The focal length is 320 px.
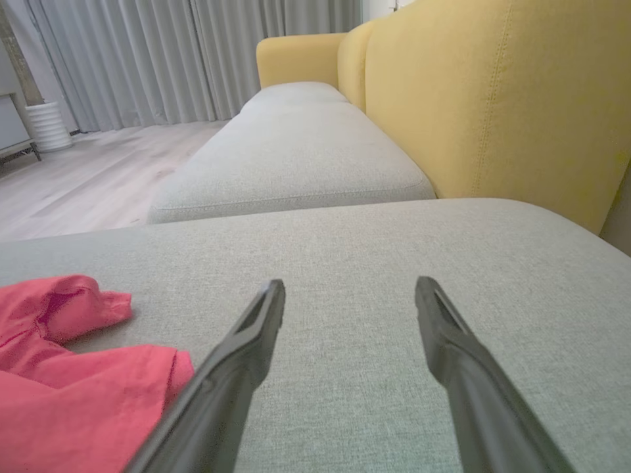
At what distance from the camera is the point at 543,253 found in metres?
0.291

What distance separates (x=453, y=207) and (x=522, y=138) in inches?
7.87

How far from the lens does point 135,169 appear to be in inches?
84.62

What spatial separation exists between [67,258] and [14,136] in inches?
114.26

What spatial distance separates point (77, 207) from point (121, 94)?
2.442m

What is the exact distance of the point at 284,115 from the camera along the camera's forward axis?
1.158 meters

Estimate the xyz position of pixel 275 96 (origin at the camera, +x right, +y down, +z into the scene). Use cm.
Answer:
(-21.5, -76.2, 185.3)

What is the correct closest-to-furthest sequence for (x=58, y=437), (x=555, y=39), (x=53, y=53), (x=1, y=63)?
(x=58, y=437)
(x=555, y=39)
(x=1, y=63)
(x=53, y=53)

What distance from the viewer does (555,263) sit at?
0.278 m

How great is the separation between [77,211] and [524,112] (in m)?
1.826

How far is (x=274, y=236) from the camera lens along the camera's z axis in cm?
35.9

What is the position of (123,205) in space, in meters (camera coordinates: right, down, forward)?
(-0.899, -0.140, 1.616)

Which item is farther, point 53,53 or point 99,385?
point 53,53

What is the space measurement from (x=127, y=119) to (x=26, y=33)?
1004mm

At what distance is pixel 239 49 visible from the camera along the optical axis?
3383 mm

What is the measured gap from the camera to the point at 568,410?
6.20 inches

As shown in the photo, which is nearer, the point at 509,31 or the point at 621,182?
the point at 509,31

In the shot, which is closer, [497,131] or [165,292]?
[165,292]

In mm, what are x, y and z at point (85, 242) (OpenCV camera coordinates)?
(-269, 8, 399)

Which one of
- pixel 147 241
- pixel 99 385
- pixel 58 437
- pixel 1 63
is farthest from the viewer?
pixel 1 63

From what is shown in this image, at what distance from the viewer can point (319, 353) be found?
20.8 cm

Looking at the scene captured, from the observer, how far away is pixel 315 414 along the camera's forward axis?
173 mm

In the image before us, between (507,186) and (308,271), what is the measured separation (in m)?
0.425
